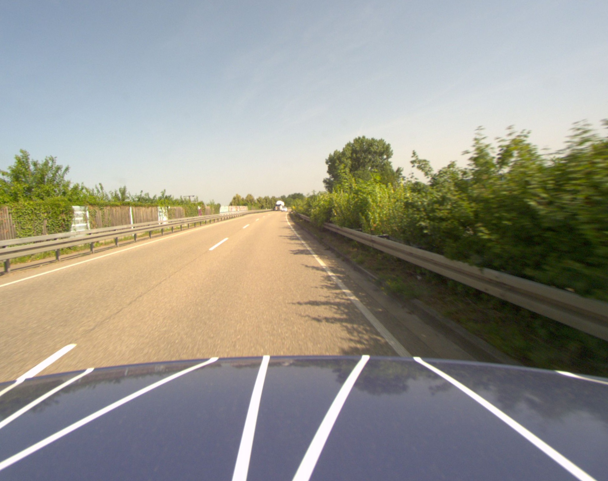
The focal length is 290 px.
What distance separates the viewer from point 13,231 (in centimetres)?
1026

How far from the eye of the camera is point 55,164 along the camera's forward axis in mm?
13932

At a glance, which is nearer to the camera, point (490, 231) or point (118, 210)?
point (490, 231)

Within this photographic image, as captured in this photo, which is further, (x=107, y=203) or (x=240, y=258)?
(x=107, y=203)

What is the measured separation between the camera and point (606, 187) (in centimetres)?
263

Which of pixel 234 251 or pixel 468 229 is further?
pixel 234 251

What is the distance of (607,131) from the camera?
2.86 m

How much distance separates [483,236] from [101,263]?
33.7ft

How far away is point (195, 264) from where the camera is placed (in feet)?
28.4

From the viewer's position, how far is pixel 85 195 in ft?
50.4

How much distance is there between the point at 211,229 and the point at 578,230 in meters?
21.4

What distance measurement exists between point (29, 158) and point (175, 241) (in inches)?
318

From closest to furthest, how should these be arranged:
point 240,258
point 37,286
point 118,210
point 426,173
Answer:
point 426,173, point 37,286, point 240,258, point 118,210

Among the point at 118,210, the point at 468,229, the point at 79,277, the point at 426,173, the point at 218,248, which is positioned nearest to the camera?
the point at 468,229

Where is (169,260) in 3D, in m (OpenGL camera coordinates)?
(-4.52, -0.67, -9.37)

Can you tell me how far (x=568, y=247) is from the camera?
8.92ft

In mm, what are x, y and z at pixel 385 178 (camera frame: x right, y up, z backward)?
(17734, 14111, -67422)

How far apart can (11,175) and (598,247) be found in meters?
20.9

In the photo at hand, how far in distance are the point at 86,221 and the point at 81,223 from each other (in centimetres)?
42

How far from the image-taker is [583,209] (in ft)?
9.05

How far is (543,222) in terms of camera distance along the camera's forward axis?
280cm

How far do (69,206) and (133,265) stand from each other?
25.8ft

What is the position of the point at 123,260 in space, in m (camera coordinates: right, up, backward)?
(-6.26, -0.71, -9.52)
